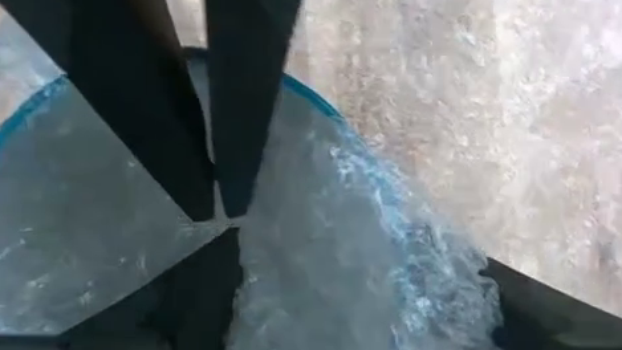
The photo places the surface at (252, 80) at a depth of 6.9 centimetres.
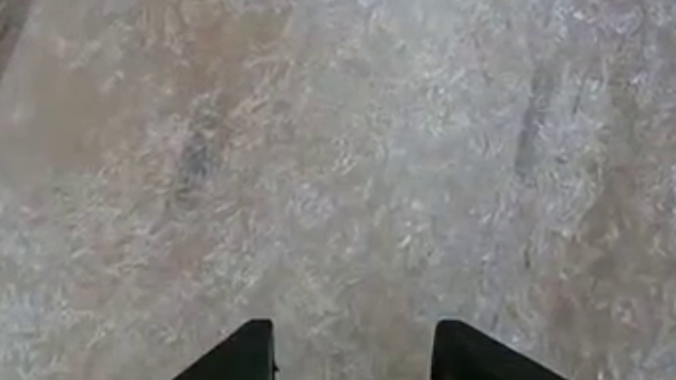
The photo places the surface at (605, 273) at a depth of 13.5 centimetres.
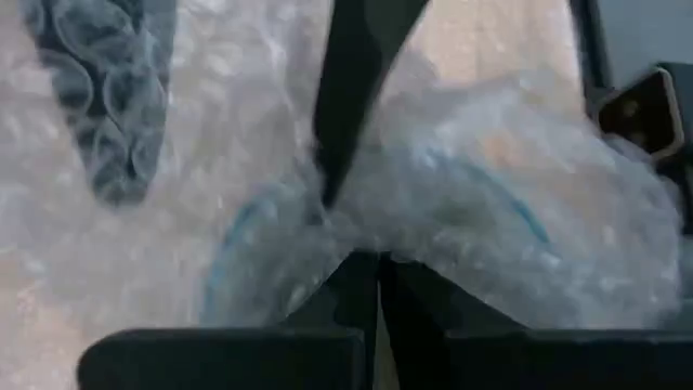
The photo places the surface at (370, 300) at a depth of 6.9 centimetres.
